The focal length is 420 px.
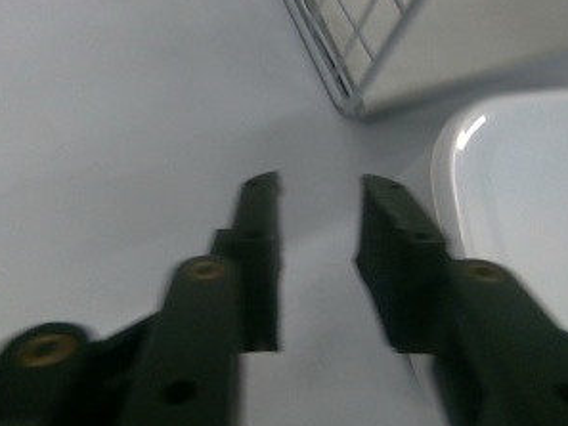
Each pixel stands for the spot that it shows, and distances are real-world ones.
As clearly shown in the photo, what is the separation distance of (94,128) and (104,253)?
0.165 feet

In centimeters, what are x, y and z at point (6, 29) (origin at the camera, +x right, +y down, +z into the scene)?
(-11.2, -7.4, 17.0)

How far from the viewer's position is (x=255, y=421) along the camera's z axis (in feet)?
0.488

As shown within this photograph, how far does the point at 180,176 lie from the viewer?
16.7cm

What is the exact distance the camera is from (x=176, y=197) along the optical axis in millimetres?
165

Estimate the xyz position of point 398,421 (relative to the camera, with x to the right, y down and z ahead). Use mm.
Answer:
(44, 81, 157)

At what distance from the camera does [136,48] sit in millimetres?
179

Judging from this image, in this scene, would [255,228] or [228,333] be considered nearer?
[228,333]

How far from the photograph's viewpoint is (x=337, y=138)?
0.184 meters

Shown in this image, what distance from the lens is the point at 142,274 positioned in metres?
0.155

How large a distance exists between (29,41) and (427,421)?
0.723 ft

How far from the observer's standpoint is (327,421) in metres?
0.153

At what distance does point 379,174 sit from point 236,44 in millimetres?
87

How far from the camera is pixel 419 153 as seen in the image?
18.9 cm

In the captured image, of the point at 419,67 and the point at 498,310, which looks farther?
the point at 419,67

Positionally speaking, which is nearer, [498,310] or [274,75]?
[498,310]

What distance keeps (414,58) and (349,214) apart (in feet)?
0.255

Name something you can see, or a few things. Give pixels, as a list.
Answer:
- white container (471, 134)
